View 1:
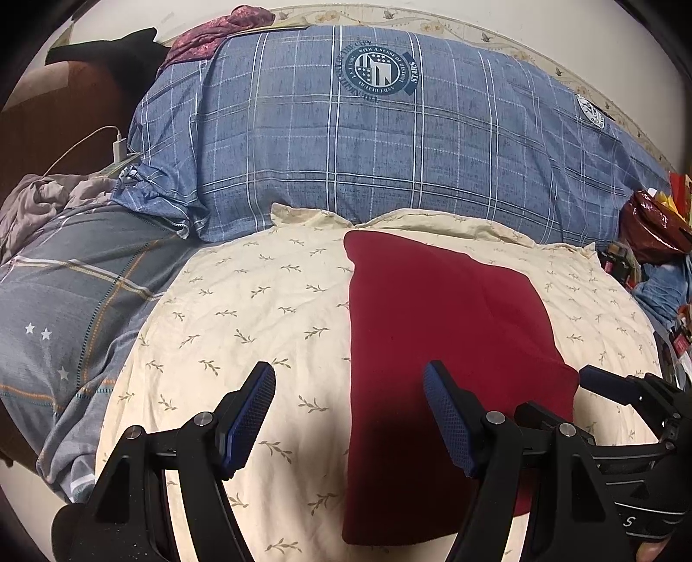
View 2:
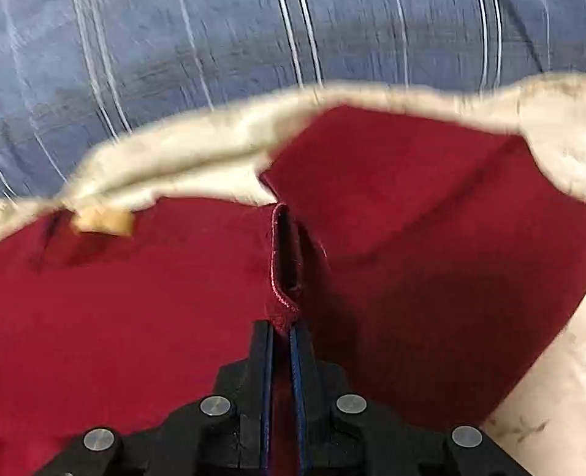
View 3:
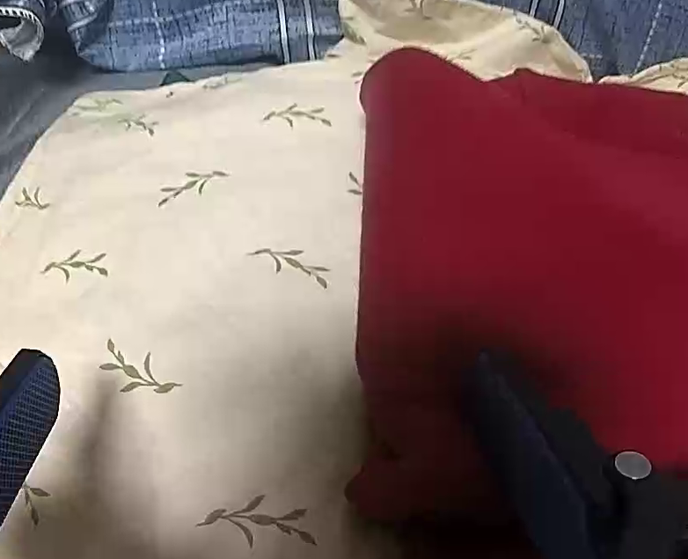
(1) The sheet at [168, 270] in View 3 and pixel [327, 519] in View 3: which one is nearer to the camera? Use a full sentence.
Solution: Of the two, the sheet at [168, 270] in View 3 and pixel [327, 519] in View 3, the one nearest the camera is pixel [327, 519] in View 3.
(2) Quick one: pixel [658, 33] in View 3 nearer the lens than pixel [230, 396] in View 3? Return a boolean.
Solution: false
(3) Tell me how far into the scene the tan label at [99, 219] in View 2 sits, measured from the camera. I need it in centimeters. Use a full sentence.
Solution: The scene depth at the tan label at [99, 219] in View 2 is 24.6 centimetres.
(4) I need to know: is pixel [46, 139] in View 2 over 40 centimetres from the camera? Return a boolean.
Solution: false
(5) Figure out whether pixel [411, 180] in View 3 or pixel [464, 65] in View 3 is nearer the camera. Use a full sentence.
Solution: Between pixel [464, 65] in View 3 and pixel [411, 180] in View 3, the lens is nearest to pixel [411, 180] in View 3.
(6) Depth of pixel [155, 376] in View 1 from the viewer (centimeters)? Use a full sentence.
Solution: The distance between the camera and pixel [155, 376] in View 1 comes out to 20.9 centimetres.
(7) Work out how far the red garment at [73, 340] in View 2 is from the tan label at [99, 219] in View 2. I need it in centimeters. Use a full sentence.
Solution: The 3D distance between the red garment at [73, 340] in View 2 and the tan label at [99, 219] in View 2 comes to 10.8 centimetres.
